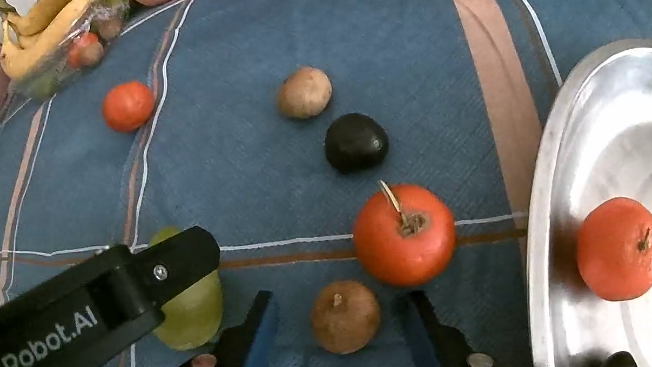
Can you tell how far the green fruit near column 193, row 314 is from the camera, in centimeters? 11 centimeters
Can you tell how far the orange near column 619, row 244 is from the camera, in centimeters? 8 centimeters
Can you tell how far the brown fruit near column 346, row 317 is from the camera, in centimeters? 11 centimeters
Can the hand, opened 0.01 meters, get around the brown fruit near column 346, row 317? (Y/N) N
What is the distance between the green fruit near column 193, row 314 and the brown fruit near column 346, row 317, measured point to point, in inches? 2 inches
